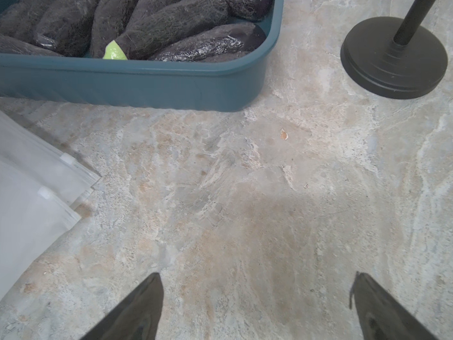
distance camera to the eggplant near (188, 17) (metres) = 0.232
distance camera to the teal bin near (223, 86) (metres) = 0.178
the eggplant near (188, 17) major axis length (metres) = 0.141
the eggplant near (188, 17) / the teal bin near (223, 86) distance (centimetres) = 11.3
